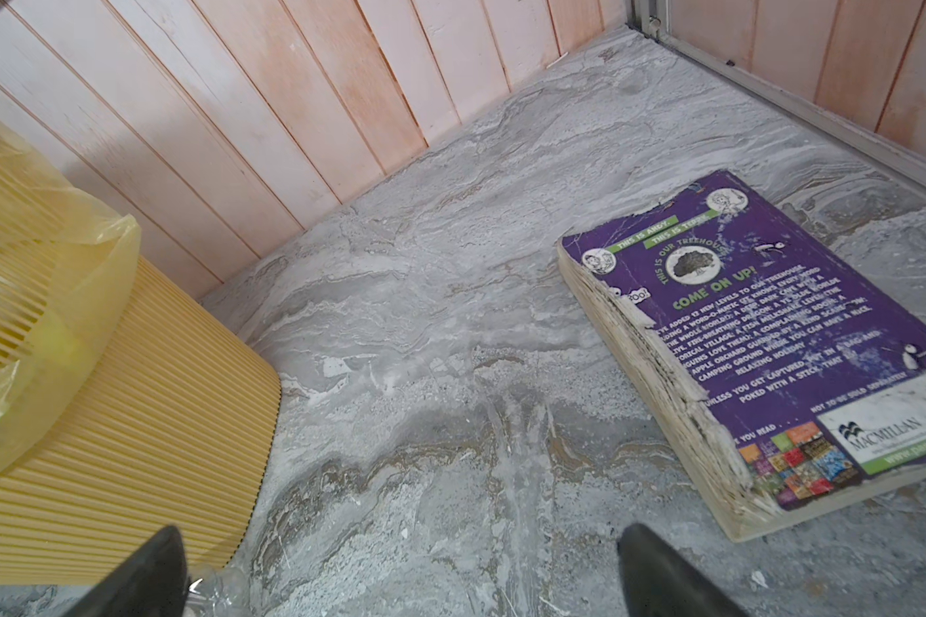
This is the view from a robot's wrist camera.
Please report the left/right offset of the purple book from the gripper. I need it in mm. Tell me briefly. Roughly 211 millimetres to the right.
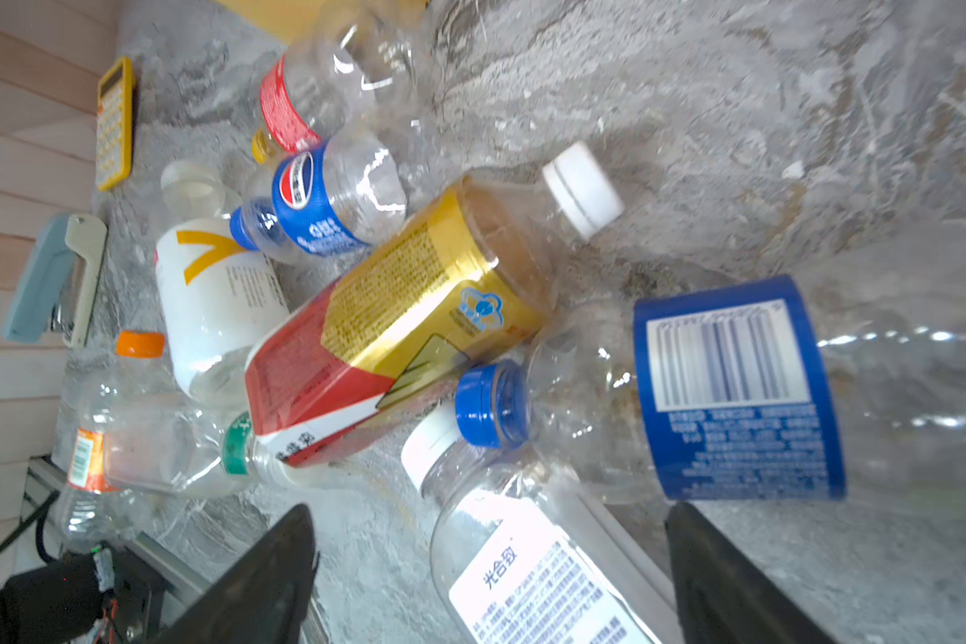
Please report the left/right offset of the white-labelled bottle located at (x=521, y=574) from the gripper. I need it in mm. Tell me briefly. Roughly 15 millimetres to the right.
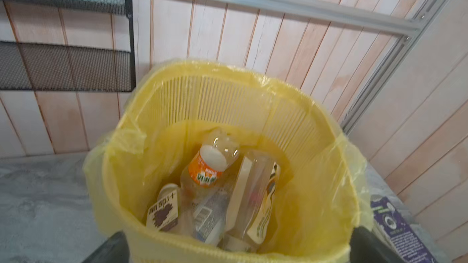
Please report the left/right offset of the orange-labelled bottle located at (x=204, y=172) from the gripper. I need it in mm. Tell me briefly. Roughly 54 millimetres to the left.
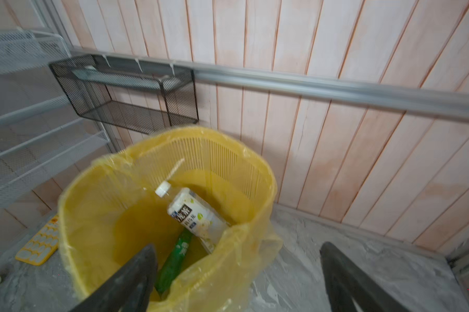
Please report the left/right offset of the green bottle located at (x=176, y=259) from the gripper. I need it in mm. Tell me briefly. Roughly 122 millimetres to the left.
